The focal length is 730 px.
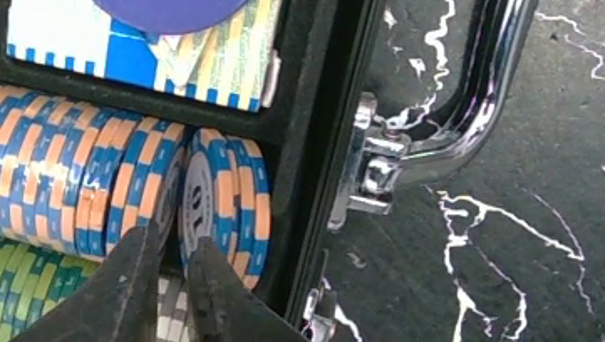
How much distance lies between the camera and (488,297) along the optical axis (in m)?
0.22

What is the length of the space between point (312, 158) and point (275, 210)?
1.5 centimetres

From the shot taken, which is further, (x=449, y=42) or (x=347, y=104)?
(x=449, y=42)

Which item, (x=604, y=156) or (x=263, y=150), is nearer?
(x=263, y=150)

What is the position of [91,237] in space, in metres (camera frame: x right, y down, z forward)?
(-0.050, 0.016, 0.168)

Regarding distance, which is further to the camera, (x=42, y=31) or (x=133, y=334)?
(x=42, y=31)

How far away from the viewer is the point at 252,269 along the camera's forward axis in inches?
6.66

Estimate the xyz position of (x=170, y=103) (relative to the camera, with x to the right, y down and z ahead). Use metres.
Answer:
(-0.033, -0.017, 0.175)

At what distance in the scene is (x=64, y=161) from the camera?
0.538ft

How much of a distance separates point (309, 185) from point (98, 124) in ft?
0.17

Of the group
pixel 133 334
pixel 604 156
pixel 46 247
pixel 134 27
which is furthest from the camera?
pixel 604 156

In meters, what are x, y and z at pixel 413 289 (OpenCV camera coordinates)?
(0.031, 0.034, 0.218)

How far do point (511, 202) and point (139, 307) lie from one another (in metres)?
0.13

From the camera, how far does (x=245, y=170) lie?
169 millimetres

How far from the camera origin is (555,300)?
0.707 ft

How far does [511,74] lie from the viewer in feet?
0.61

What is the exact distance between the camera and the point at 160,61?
0.17 m

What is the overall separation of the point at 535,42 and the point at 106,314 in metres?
0.14

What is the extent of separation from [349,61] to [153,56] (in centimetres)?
4.5

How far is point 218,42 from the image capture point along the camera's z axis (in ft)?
0.54

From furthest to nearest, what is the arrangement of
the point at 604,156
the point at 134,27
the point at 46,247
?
the point at 604,156
the point at 46,247
the point at 134,27

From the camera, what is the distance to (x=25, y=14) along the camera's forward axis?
0.17 m

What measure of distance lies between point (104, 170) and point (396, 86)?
0.262ft
